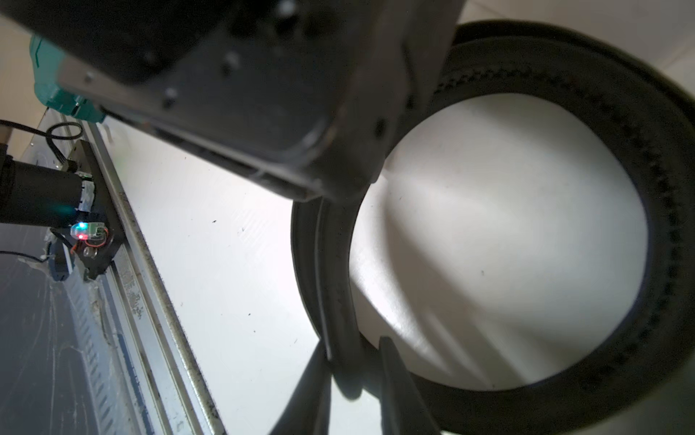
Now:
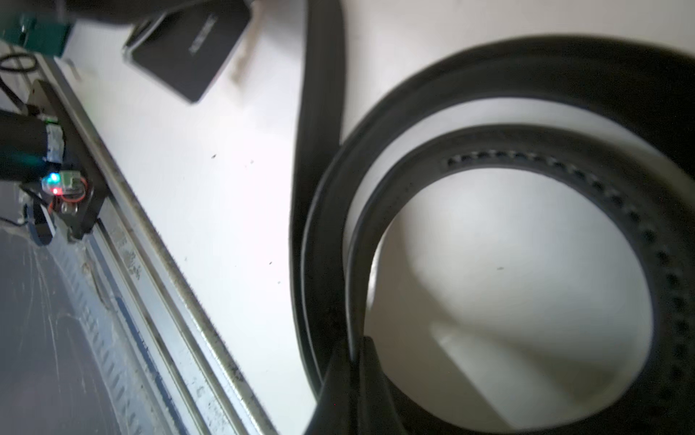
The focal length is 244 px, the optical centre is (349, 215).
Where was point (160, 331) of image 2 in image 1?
[151, 368]
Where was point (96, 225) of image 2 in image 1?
[109, 267]
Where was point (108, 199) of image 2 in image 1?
[123, 246]
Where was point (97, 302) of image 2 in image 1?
[100, 337]
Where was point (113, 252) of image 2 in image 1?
[121, 293]
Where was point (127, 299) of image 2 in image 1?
[128, 336]
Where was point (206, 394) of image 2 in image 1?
[184, 429]
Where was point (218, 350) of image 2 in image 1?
[200, 388]
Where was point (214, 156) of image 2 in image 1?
[214, 222]
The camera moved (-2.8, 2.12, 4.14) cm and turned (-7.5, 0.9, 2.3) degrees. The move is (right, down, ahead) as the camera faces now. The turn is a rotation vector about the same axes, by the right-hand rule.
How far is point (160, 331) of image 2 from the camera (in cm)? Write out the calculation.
Same point in image 1: (151, 368)
Lens distortion: small, but non-square pixels can throw off triangulation
Depth ≈ 19.2 cm
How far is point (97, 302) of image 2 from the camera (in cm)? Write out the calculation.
Same point in image 1: (100, 337)
Lens distortion: small, but non-square pixels can throw off triangulation
Depth ≈ 23.6 cm
